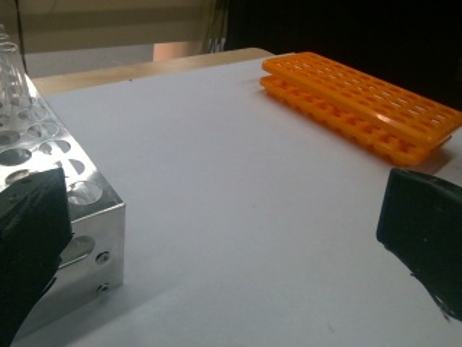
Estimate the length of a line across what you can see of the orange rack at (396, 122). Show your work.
True span ≈ 22.8 cm
Edges: (267, 72), (441, 143)
Span in the image = √((441 − 267)² + (143 − 72)²) = 188 px
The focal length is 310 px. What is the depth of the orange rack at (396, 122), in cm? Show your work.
Distance = focal length × true span ÷ span in the image = 310 × 22.8 ÷ 188 = 37.6 cm
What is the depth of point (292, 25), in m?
1.36
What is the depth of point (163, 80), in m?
0.48
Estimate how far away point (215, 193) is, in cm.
28.6
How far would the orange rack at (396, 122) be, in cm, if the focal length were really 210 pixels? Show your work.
Distance = focal length × true span ÷ span in the image = 210 × 22.8 ÷ 188 = 25.5 cm
